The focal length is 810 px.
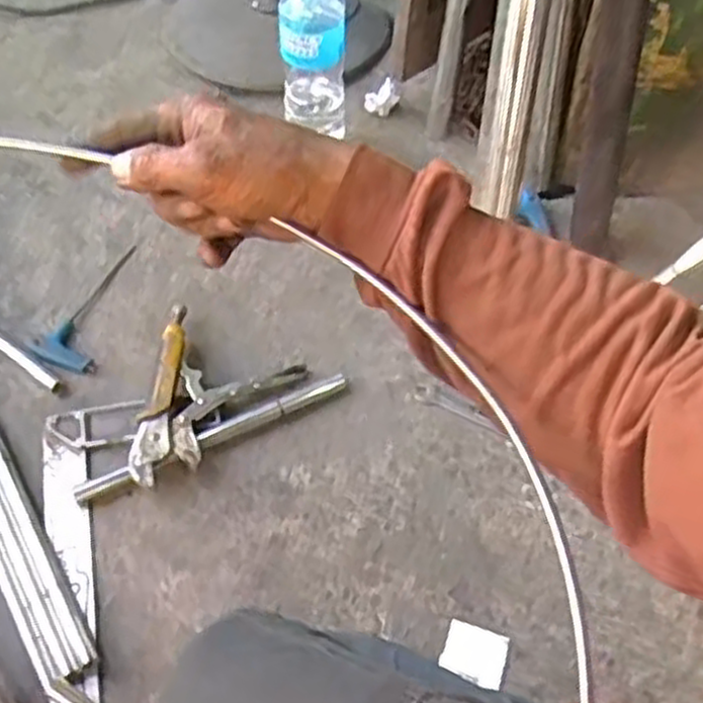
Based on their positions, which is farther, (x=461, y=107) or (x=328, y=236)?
(x=461, y=107)

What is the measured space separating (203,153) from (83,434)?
528 millimetres

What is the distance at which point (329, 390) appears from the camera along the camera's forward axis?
87.7 cm

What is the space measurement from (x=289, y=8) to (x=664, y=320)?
713mm

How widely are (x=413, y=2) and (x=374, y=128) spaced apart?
0.581ft

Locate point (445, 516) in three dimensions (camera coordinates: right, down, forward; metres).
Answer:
(0.096, 0.169, 0.825)

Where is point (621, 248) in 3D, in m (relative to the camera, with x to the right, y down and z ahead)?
(0.337, -0.129, 1.030)

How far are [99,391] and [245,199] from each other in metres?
0.54

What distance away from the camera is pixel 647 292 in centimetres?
39.9

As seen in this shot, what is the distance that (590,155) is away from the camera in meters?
0.97

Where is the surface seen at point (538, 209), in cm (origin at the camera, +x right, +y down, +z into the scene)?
(23.6, -17.9, 103.9)

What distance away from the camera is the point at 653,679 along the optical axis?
751 mm

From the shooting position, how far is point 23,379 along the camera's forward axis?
2.881 feet

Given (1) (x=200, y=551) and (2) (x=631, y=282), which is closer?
(2) (x=631, y=282)

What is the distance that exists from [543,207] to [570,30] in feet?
0.68

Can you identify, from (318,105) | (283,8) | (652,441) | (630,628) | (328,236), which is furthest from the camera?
(318,105)

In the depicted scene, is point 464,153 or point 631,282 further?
point 464,153

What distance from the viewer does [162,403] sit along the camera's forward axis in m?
0.84

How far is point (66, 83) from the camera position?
1.13 metres

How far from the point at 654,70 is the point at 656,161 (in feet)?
0.42

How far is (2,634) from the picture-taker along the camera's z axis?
2.398 feet

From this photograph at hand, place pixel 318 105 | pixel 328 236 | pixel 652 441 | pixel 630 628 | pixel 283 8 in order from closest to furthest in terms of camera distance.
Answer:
pixel 652 441, pixel 328 236, pixel 630 628, pixel 283 8, pixel 318 105

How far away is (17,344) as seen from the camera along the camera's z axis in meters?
0.89
